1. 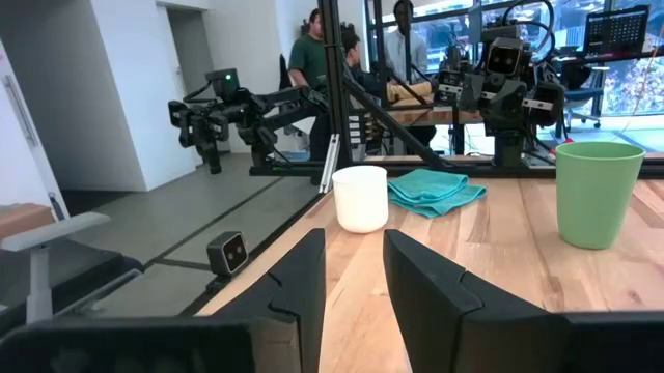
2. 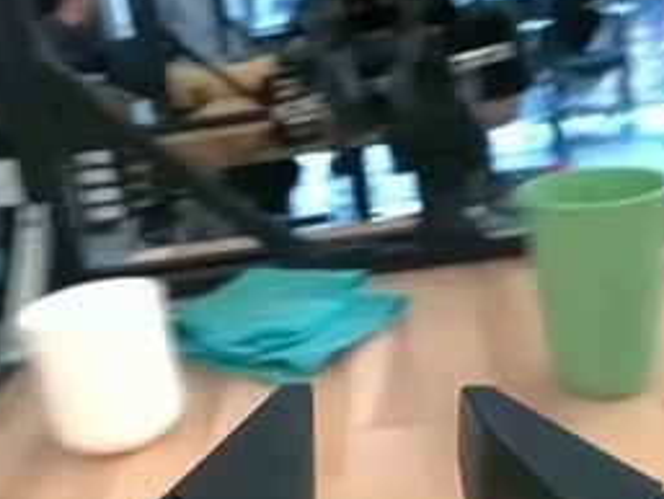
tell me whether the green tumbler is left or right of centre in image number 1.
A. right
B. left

A

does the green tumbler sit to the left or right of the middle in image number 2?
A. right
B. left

A

